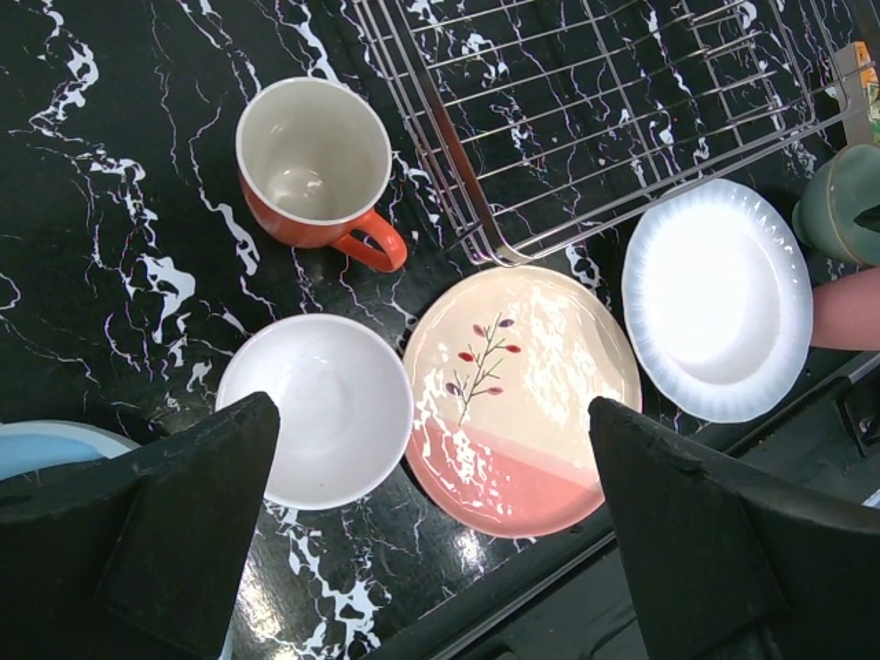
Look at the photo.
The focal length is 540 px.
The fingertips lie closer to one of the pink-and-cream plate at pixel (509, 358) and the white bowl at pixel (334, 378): the white bowl.
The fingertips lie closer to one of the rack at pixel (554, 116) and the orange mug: the orange mug.
